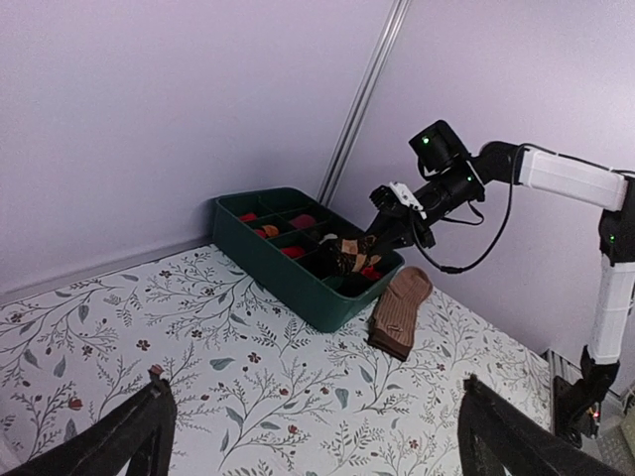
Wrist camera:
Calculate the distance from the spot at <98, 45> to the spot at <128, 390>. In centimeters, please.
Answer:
I get 38.9 centimeters.
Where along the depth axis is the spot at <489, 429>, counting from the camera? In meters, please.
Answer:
0.071 meters, roughly.
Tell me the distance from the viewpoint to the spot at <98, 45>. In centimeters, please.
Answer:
It's roughly 29.3 centimeters from the lens.
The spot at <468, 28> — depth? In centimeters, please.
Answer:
Somewhere near 64.1 centimeters.
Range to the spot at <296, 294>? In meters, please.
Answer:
That's 0.507 meters.
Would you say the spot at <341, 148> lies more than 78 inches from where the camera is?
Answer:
nope
